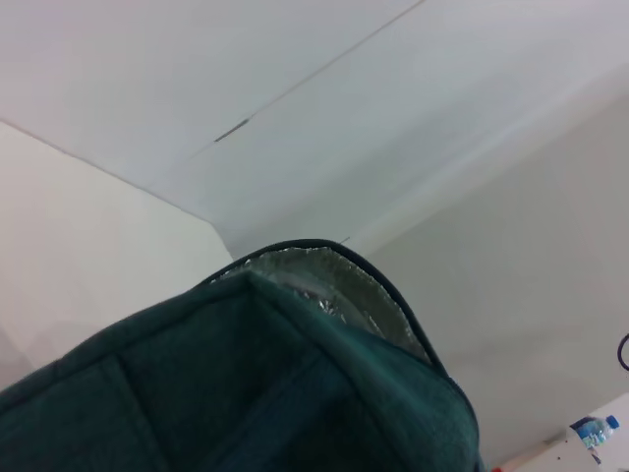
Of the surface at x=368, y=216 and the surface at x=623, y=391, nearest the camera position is the surface at x=368, y=216.
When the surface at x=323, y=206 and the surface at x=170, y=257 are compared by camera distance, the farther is the surface at x=323, y=206.
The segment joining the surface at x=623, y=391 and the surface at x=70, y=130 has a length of 1649 mm.
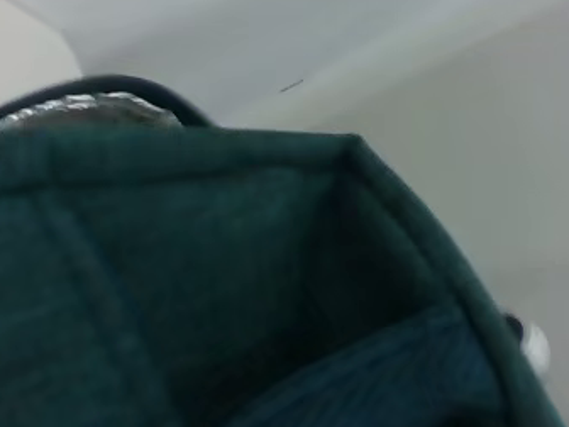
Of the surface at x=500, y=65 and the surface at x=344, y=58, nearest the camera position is the surface at x=344, y=58.
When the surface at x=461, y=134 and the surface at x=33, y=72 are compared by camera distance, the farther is the surface at x=461, y=134.
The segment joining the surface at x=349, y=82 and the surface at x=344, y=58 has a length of 166 mm.
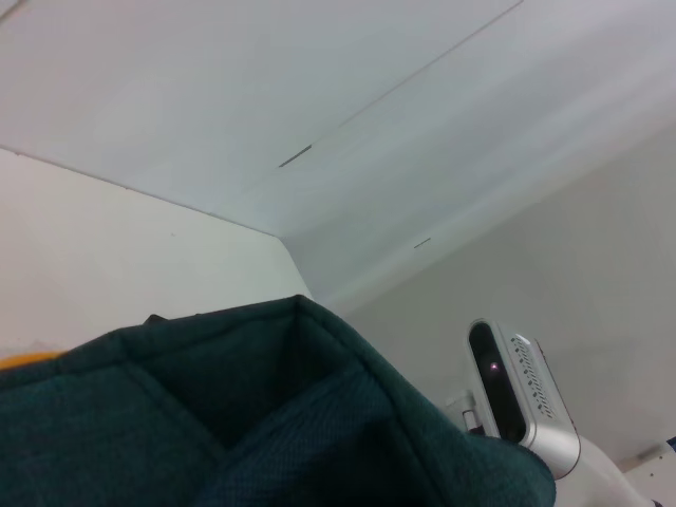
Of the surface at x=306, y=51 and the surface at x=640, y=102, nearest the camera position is the surface at x=306, y=51.
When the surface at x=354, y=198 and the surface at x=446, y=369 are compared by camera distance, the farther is the surface at x=446, y=369.
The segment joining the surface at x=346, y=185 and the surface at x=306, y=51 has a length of 359 mm.
